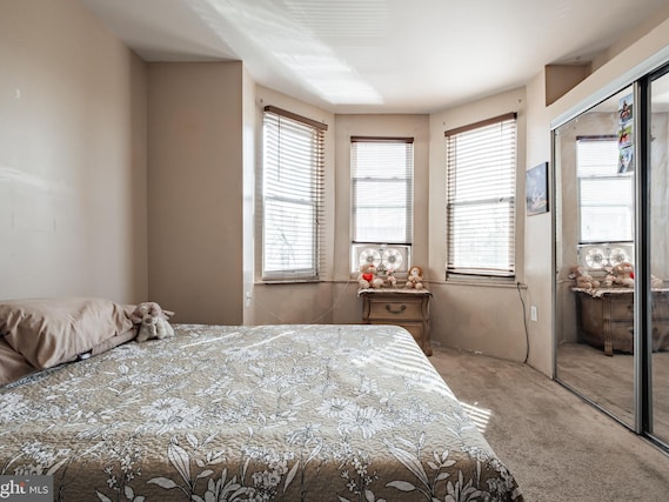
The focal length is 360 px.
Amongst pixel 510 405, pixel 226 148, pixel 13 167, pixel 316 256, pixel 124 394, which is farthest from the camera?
pixel 316 256

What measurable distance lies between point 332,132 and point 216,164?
1.51 m

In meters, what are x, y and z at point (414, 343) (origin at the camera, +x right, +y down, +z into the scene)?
(0.44, 0.51, 1.95)

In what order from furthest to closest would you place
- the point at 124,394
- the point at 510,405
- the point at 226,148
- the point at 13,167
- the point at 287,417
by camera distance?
1. the point at 226,148
2. the point at 510,405
3. the point at 13,167
4. the point at 124,394
5. the point at 287,417

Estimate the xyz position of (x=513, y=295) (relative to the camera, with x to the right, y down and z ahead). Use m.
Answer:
(1.75, 0.43, 3.41)

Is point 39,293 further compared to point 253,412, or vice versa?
point 39,293

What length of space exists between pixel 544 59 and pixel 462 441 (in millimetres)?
3167

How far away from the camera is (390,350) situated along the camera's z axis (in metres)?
1.75

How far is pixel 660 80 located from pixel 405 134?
7.98 feet

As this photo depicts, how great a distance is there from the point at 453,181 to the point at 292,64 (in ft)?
6.68

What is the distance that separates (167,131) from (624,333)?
11.9 feet

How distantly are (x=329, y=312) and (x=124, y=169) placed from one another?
7.72 ft

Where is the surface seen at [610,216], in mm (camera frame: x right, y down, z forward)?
(1772, -219, 2215)

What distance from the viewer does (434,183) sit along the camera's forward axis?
3989mm

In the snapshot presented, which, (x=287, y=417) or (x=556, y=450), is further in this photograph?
(x=556, y=450)

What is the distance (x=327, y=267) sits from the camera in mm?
3981

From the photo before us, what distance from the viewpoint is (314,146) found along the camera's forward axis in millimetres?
3900

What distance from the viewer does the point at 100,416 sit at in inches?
42.0

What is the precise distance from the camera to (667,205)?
1.83m

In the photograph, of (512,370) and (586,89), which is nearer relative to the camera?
(586,89)

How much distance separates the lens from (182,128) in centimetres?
305

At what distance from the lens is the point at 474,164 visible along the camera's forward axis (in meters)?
3.72

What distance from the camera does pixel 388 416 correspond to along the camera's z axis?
3.41 feet
